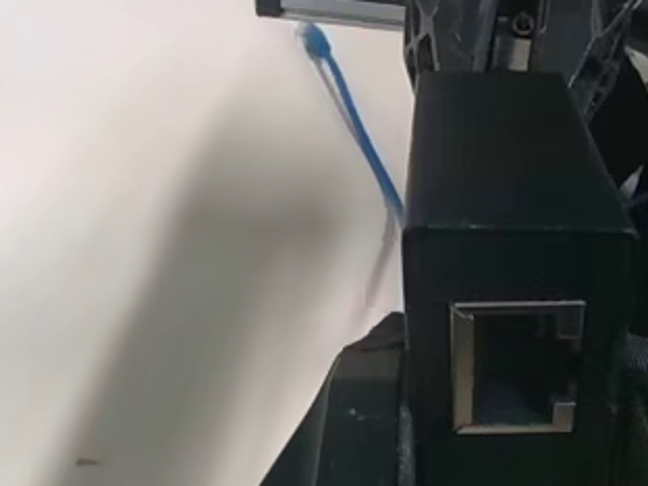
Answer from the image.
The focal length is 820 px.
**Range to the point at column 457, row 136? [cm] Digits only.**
9.1

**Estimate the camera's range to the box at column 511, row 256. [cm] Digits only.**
7.0

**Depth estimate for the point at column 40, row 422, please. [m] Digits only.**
0.223

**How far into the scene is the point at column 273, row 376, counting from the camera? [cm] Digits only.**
27.1

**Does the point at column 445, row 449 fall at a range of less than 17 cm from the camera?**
Yes.

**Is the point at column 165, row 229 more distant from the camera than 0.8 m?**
No.

